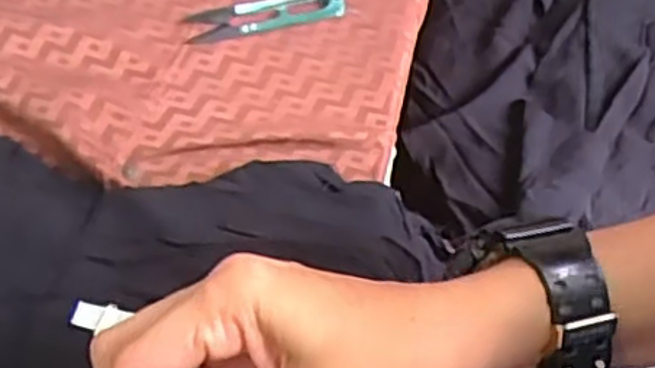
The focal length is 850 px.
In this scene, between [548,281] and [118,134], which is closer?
[548,281]

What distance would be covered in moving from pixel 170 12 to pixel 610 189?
1.058 ft

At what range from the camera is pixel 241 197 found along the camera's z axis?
465 mm

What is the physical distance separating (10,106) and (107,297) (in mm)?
134

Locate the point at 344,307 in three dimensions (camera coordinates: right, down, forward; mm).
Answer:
(5, 40, 270)

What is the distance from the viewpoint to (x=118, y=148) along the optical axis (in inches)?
19.30

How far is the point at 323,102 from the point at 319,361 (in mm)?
269

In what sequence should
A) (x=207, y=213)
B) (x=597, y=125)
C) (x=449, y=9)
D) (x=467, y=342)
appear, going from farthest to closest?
1. (x=449, y=9)
2. (x=597, y=125)
3. (x=207, y=213)
4. (x=467, y=342)

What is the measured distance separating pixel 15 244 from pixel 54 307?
0.048 meters

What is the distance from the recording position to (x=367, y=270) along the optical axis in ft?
1.517

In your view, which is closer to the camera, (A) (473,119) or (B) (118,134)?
(B) (118,134)

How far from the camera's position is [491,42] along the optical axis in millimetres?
683

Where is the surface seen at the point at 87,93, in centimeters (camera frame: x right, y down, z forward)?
(-14.0, -5.3, 50.1)

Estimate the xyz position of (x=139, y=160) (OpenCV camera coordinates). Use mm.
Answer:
(-108, -14, 493)

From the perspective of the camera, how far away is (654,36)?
24.86 inches

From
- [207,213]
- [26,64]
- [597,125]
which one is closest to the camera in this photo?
[207,213]

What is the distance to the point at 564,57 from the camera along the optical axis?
25.18 inches

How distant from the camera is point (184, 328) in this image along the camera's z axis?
269 mm

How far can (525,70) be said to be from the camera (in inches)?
25.52

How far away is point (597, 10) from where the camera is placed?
651mm

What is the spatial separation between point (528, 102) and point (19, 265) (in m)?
0.373

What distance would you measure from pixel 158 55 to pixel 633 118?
33.8 cm
